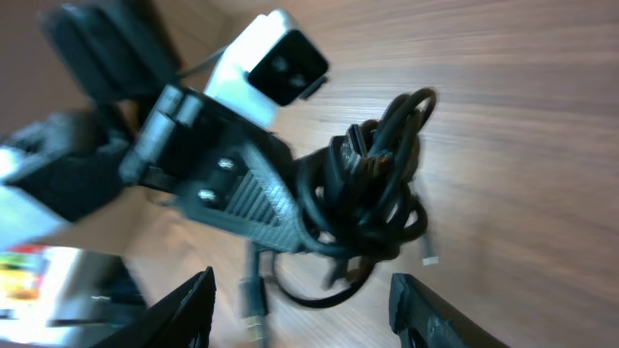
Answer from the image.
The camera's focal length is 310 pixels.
camera to point 119,188 distance pls
Tell me briefly.
=> I'd estimate 23.6 cm.
Which is farther away in this picture, point 277,124 or point 34,278? Tell me briefly.
=> Point 34,278 is deeper.
Checking: how far is point 509,139 from my camera right now? Tell me briefly.
=> Roughly 32.8 cm from the viewpoint.
Where along the depth axis is point 264,35, counting from the camera? Tell me briefly.
=> Approximately 18.1 cm.
Find the distance between point 64,221 and the camera. Tell me briefly.
=> That's 23.3 cm.
